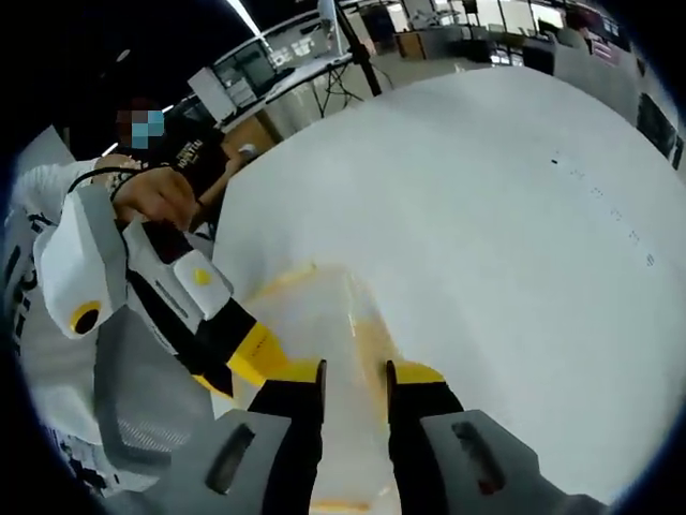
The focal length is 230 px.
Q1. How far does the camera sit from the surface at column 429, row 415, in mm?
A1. ~60mm

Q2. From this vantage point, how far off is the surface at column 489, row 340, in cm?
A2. ~15.7cm

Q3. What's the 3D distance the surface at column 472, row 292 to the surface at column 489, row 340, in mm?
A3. ~47mm

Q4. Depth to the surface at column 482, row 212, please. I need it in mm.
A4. ~219mm

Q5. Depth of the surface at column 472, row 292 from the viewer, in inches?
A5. ~7.2in

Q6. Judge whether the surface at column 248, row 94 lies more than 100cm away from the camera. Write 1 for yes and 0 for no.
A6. 1

